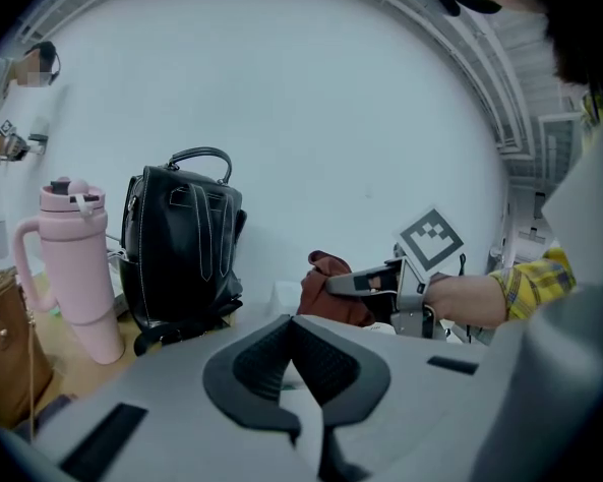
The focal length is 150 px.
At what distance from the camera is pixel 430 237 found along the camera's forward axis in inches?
5.52

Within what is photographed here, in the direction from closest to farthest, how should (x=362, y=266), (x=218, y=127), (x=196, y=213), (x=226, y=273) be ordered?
(x=196, y=213), (x=226, y=273), (x=218, y=127), (x=362, y=266)

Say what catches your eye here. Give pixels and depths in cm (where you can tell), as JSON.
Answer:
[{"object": "black bag", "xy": [182, 245], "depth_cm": 20.3}, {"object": "pink tumbler", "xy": [76, 275]}]

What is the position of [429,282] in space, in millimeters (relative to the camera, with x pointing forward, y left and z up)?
(130, -131, -41)

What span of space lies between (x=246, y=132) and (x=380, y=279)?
1.708ft

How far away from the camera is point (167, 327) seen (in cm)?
18.1

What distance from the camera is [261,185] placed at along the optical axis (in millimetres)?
452

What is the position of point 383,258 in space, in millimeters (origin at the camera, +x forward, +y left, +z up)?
(631, -361, -77)

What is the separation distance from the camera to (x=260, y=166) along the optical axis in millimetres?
438

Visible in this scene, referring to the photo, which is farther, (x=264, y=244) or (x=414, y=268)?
(x=264, y=244)

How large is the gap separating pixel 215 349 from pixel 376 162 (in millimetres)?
691

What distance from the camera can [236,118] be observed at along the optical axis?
38.3cm

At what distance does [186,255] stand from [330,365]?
249mm

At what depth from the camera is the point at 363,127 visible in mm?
496

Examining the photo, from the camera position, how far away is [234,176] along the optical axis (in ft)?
1.392

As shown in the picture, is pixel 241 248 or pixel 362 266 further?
pixel 362 266

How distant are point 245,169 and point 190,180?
0.810 ft

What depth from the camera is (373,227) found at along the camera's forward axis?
0.585 meters
